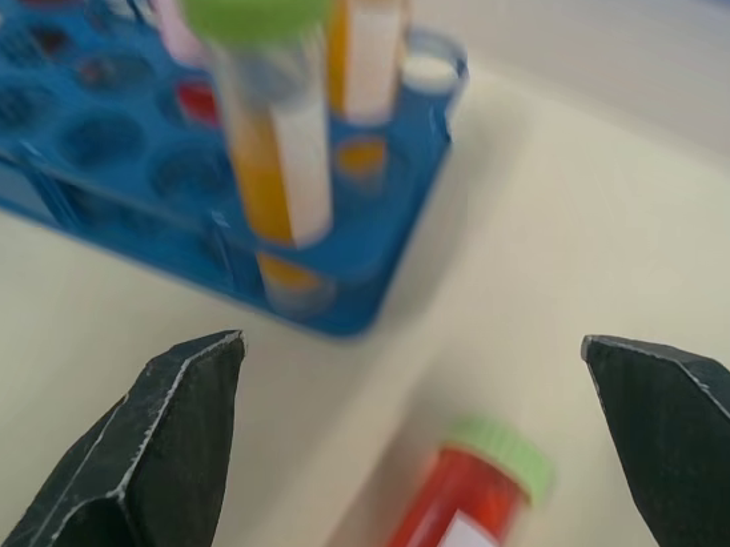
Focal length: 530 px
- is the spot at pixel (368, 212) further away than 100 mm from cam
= yes
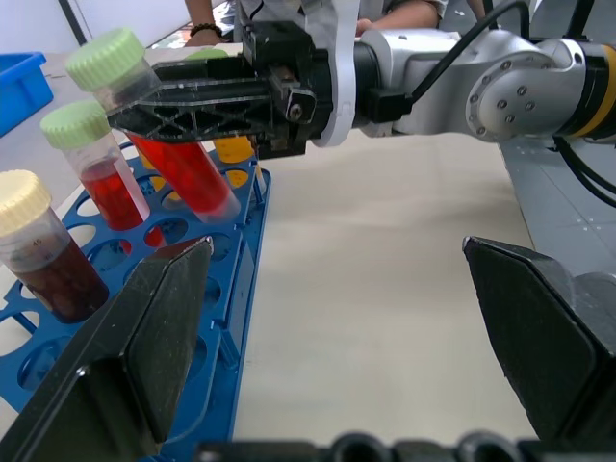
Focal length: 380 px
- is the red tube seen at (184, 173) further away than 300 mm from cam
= no
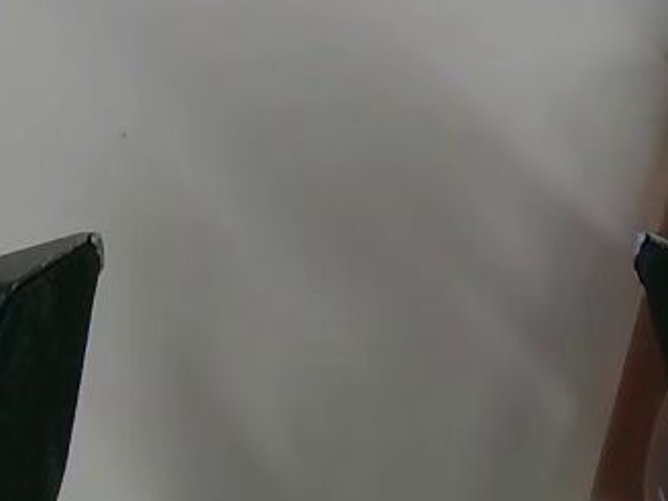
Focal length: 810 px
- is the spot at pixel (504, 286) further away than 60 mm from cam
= yes
